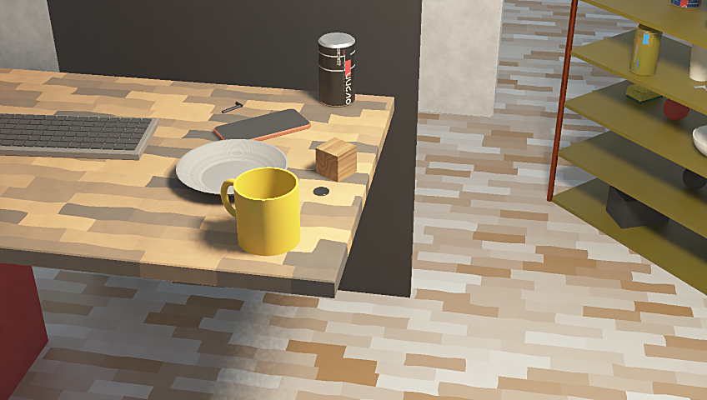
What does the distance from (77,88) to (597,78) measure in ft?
7.553

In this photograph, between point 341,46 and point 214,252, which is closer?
point 214,252

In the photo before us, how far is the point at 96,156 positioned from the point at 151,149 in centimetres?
9.0

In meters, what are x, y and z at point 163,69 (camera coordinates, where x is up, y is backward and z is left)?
(0.304, -2.176, 0.442)

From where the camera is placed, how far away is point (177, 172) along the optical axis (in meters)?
1.455

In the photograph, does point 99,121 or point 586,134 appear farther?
point 586,134

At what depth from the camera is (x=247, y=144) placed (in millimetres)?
1543

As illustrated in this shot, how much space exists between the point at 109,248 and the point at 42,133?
0.368 metres

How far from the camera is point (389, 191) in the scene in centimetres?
224.1

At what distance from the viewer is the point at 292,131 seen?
1.618 metres

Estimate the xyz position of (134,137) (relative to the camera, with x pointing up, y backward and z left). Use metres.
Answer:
(0.104, -1.571, 0.368)

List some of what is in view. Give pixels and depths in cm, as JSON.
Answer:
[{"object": "plate", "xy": [226, 162], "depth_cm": 152.3}, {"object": "mug", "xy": [265, 217], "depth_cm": 127.1}]

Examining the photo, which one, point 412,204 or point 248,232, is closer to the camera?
point 248,232

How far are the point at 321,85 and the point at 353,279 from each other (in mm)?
816

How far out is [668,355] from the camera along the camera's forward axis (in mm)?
2206

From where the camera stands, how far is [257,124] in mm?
1631

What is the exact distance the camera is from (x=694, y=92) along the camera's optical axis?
2.314 m

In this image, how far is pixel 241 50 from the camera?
211.6 cm
